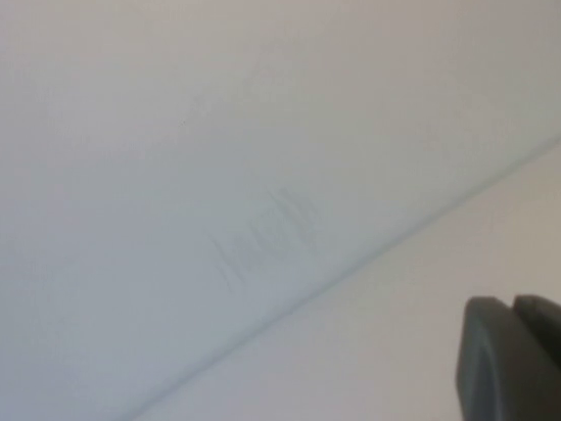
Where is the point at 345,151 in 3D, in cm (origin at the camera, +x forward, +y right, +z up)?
(73.8, 7.8, 7.0)

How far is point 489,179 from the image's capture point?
0.775 m

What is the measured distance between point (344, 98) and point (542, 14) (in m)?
0.237

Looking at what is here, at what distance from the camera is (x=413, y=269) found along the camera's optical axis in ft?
2.430

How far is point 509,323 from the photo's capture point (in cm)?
10.2

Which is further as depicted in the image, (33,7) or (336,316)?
(336,316)

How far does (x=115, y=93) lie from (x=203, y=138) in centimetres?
10.6

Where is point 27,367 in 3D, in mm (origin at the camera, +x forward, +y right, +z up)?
(788, -323, -200)

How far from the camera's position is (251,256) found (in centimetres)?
77.1

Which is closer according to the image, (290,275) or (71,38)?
(71,38)

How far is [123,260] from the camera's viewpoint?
74.5 centimetres

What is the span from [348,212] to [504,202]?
0.596ft

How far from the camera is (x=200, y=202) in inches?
28.88

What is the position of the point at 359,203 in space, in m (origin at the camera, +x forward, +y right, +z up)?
(0.766, 0.097, 0.008)

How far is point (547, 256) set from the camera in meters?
0.588

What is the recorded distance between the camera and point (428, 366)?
1.831 ft

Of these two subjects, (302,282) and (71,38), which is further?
(302,282)

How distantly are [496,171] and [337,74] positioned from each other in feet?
0.775

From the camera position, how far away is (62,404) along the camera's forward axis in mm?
821

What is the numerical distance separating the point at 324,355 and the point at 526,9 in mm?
447

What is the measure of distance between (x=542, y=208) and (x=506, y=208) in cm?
5.4
